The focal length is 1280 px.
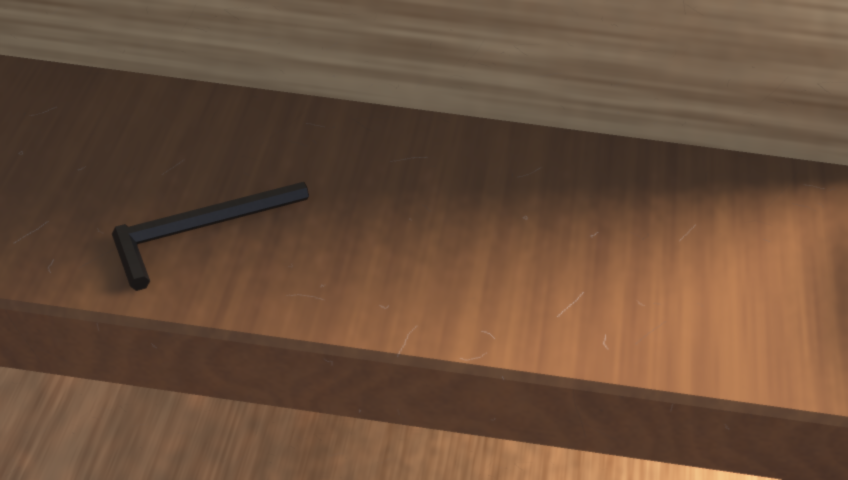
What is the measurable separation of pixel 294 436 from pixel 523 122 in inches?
33.84

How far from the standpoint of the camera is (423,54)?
1.297ft

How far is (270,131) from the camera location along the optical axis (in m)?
0.401

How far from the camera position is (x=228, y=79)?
1.365 ft

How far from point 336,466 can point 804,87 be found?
0.881 m

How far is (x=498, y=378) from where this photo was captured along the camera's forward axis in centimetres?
33.6

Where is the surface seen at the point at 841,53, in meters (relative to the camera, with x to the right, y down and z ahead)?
(0.120, -0.054, 0.369)

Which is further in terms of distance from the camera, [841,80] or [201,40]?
[201,40]

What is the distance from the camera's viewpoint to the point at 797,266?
0.365 metres

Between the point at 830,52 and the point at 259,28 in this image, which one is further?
the point at 259,28

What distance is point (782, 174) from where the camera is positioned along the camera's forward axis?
1.289 ft

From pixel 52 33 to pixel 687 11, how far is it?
7.96 inches

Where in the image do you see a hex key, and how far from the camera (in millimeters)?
[192, 222], 366 millimeters

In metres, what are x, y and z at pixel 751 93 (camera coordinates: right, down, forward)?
(0.098, -0.044, 0.384)

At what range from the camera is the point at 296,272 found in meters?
0.359

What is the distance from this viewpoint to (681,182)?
38.9 centimetres

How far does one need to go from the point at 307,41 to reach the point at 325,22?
10mm
